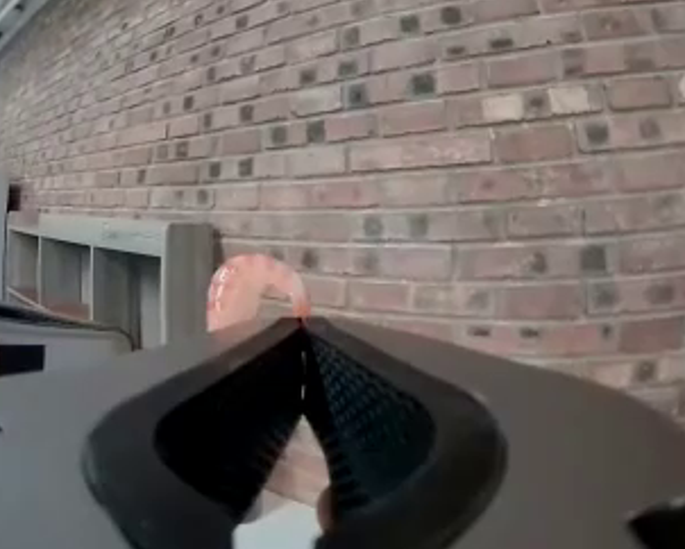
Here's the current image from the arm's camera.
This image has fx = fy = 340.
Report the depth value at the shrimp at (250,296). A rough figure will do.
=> That's 13 cm.
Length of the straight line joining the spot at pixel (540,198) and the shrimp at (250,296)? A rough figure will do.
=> Around 48 cm, point to point.
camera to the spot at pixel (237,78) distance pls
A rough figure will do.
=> I'd estimate 62 cm.
